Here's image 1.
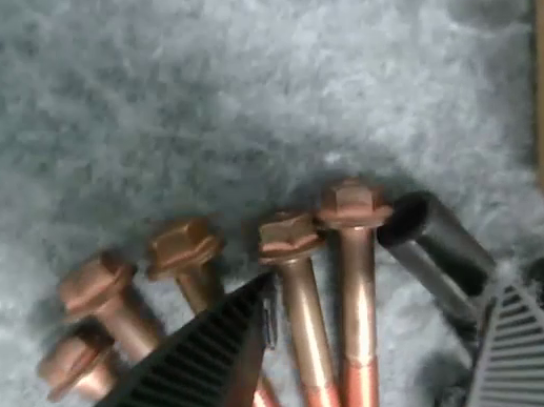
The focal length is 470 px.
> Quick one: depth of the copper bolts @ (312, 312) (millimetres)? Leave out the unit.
120
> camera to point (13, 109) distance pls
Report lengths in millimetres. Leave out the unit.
111
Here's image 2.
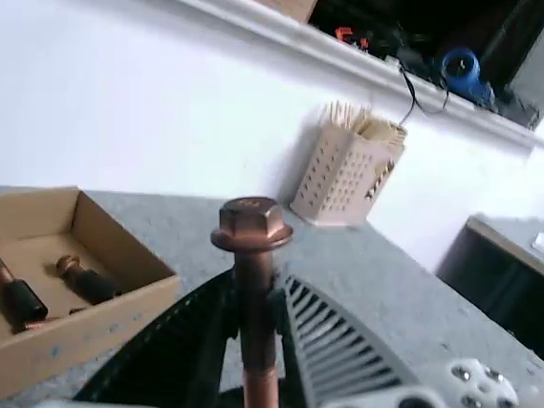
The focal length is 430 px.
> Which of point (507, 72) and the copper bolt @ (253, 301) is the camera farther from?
point (507, 72)
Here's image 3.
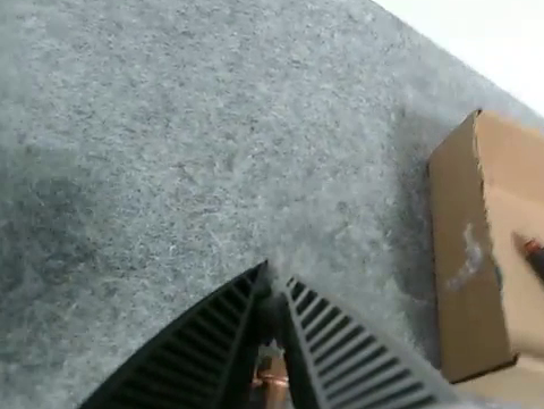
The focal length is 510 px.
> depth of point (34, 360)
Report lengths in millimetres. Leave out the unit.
191
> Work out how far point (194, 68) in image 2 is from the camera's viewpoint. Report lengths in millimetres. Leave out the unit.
513
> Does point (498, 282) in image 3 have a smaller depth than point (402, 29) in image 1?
No
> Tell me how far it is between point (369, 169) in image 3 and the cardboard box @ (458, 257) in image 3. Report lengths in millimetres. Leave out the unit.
75
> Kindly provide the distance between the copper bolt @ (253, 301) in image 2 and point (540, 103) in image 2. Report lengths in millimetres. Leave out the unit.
1163
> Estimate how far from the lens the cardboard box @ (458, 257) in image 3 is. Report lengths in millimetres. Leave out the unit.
260
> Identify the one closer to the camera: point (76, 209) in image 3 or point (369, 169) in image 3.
point (76, 209) in image 3
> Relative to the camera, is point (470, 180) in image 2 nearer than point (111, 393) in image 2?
No
